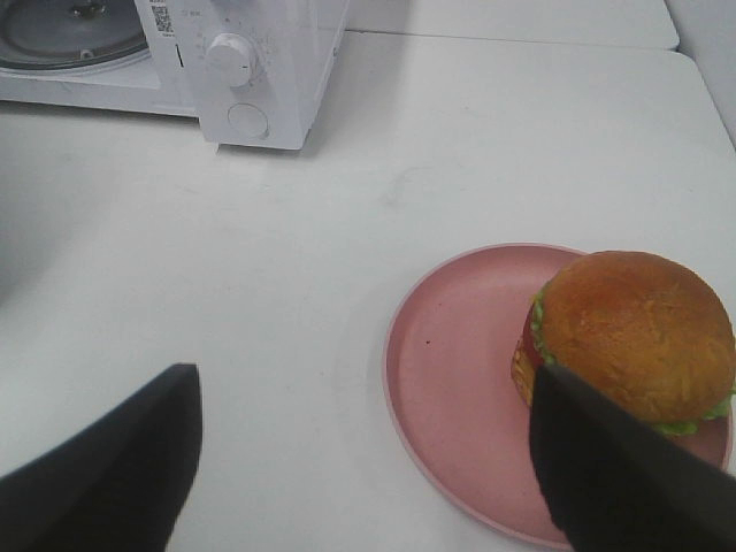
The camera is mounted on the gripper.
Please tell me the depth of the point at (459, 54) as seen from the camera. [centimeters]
Approximately 65.4 centimeters.
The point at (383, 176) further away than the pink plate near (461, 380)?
Yes.
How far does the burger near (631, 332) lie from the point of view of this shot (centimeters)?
Approximately 28.9 centimeters.
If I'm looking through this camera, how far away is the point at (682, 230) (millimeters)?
Approximately 468 millimeters.
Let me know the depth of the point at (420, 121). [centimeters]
Approximately 57.3 centimeters.
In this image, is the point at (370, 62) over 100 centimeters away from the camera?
No.
